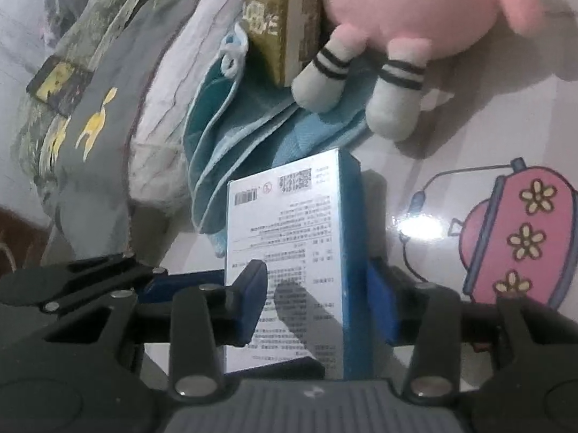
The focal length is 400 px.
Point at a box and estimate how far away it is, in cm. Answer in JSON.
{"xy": [297, 217], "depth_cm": 14.7}
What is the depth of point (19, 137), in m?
0.497
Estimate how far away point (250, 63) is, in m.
0.215
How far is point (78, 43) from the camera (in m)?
0.531
